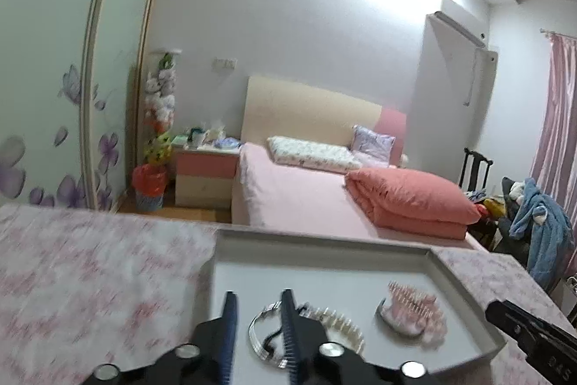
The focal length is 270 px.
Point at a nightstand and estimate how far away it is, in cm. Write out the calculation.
Location: (207, 168)
Endpoints: (204, 207), (208, 144)
Size in the image = sqrt((208 - 204)^2 + (207 - 144)^2) = 63 px
True size ≈ 47.4 cm
Distance from the camera = focal length * true size / size in the image = 270 * 47.4 / 63 = 203.1 cm
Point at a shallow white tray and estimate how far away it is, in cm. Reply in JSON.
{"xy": [341, 275], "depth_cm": 32.7}
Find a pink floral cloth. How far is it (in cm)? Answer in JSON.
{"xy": [44, 295], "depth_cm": 21.0}
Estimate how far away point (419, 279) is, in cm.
34.4
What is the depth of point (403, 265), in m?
0.361
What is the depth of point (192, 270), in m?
0.295
